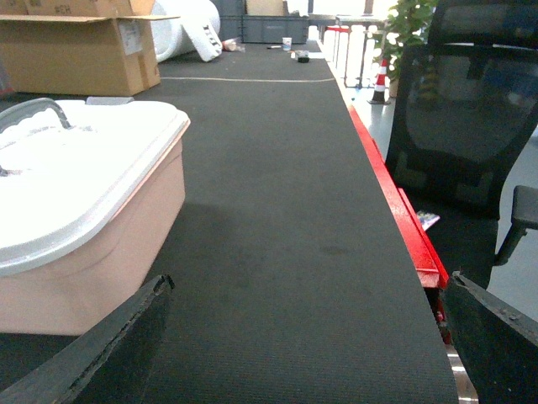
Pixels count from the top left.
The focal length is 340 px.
the box seen at (92, 252) offset from the fingertips along pointing direction - 139 millimetres.
the box seen at (92, 252) left or right of hand - Left.
